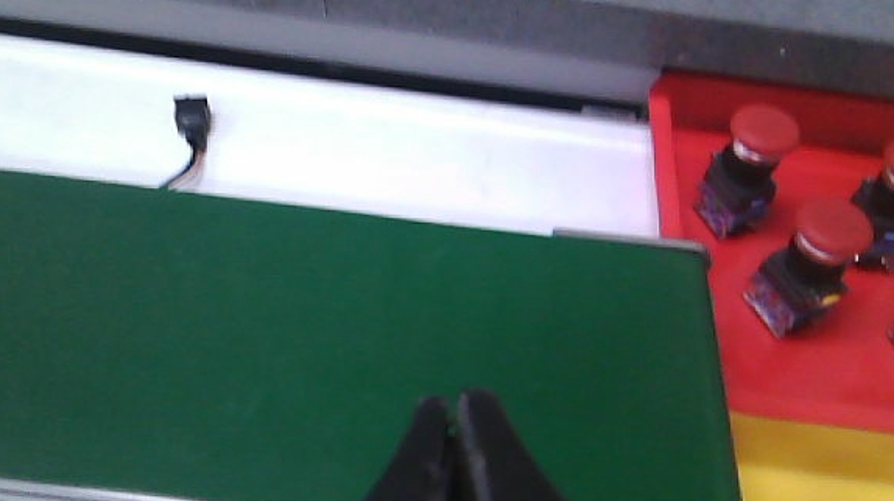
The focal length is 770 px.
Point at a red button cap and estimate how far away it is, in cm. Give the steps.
Pixel: (835, 227)
Edge pixels: (798, 231), (872, 231)
Apparent size = 872 - 798 = 74 px
Actual size ≈ 3.5 cm
Depth = focal length · actual size / apparent size = 770 · 3.5 / 74 = 36.4 cm
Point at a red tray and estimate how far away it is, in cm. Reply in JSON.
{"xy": [835, 372], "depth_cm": 41.8}
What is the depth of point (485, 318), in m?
0.347
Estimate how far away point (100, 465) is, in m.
0.292
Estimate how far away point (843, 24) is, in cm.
46.6
